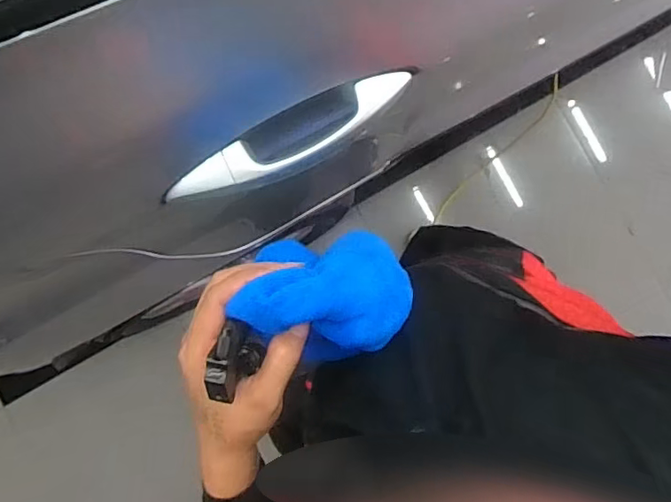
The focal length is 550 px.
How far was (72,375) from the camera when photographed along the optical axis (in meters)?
1.75

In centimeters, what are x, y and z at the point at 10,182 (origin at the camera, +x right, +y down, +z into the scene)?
(-31.8, -6.7, 53.7)

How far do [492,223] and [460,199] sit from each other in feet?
0.36

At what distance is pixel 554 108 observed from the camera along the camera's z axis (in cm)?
132.0

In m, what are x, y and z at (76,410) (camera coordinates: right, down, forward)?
(-0.856, 0.527, 1.816)

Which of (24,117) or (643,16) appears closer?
(24,117)

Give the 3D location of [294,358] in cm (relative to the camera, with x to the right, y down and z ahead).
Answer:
(-2.8, 7.4, 37.7)

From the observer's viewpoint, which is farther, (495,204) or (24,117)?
(495,204)

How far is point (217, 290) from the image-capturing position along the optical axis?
38.1 centimetres

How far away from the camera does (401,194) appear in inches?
57.49

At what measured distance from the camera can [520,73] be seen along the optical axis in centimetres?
88.2

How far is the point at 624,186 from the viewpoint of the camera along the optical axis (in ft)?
4.45

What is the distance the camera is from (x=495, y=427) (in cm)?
28.5

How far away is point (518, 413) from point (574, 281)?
1250 mm

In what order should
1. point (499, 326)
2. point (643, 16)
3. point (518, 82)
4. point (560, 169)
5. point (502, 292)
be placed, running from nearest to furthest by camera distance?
1. point (499, 326)
2. point (502, 292)
3. point (643, 16)
4. point (518, 82)
5. point (560, 169)

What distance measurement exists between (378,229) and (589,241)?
54.1cm

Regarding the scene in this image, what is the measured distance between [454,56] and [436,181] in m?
0.57

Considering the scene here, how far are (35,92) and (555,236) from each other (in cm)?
125.9

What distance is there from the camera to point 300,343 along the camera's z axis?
0.38 m

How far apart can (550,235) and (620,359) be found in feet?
4.04

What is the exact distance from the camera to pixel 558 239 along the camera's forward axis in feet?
4.70

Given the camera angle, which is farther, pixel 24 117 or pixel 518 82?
pixel 518 82

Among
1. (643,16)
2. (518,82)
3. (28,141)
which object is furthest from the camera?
(518,82)
